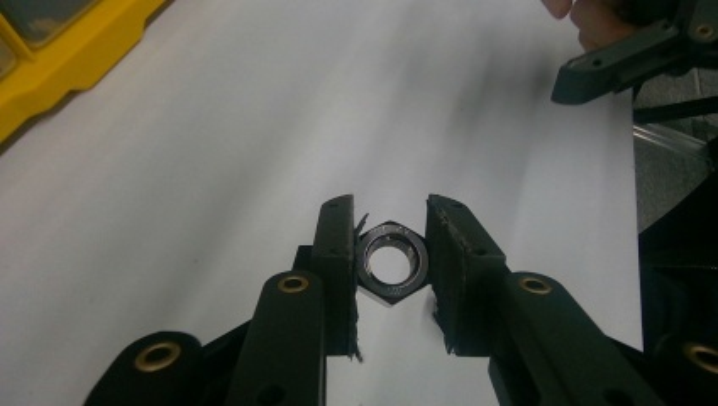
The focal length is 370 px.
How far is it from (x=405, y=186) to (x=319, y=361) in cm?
16.7

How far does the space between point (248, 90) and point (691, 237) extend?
41.3 cm

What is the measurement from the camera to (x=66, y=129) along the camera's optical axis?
0.195 m

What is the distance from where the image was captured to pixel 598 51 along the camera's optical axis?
142 mm

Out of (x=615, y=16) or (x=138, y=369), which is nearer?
(x=138, y=369)

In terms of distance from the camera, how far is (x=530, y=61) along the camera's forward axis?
11.04 inches

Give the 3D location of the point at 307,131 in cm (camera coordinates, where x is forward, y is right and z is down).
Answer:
(22.0, -3.1, -4.3)

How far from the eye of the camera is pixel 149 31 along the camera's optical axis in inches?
9.27

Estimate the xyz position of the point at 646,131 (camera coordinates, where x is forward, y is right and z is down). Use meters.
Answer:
(1.108, 0.873, -0.220)

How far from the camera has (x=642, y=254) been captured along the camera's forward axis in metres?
0.372

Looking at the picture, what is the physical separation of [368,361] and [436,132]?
0.142m

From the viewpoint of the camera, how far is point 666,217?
374 millimetres

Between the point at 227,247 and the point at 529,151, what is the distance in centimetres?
19.4

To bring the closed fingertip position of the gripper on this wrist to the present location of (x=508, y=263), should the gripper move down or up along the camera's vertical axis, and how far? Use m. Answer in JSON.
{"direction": "down", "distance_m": 0.025}

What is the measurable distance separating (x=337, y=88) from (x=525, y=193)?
135 millimetres

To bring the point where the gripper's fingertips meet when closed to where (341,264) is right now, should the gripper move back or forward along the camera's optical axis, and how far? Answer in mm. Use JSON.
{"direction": "back", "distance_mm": 39}

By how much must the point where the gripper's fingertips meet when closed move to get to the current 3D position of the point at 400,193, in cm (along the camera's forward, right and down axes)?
(9.7, 1.4, -1.3)

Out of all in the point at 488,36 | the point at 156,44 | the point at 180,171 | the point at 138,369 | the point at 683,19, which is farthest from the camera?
the point at 488,36

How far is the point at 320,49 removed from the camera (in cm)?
25.2

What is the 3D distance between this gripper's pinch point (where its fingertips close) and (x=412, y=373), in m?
0.090

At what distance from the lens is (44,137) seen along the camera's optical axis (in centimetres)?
19.1

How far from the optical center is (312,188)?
0.203 m

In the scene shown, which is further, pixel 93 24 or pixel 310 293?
pixel 93 24

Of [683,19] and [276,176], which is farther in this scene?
[276,176]

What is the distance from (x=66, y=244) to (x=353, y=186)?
14.1 cm

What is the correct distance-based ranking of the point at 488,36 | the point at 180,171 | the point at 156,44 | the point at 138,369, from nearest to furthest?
the point at 138,369 → the point at 180,171 → the point at 156,44 → the point at 488,36

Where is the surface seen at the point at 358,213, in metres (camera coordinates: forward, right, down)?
(0.200, 0.000, 0.006)
